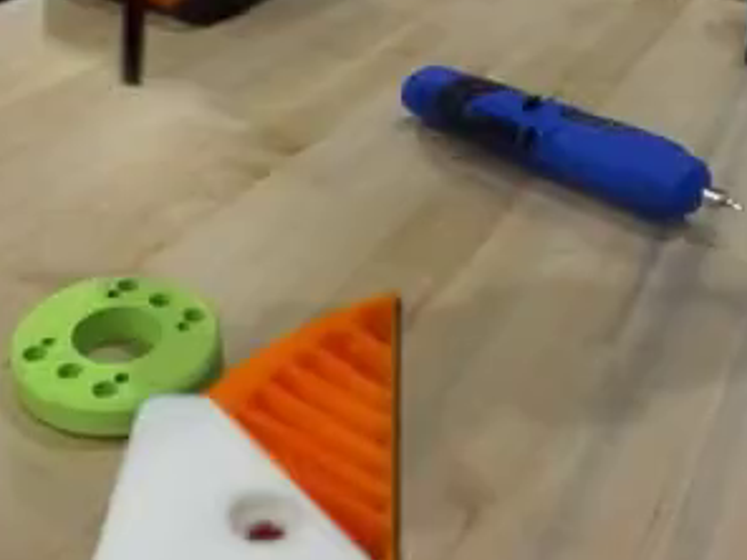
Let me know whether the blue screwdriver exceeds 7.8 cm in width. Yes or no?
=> no
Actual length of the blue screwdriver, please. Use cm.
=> 22.3
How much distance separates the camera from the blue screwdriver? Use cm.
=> 55.3
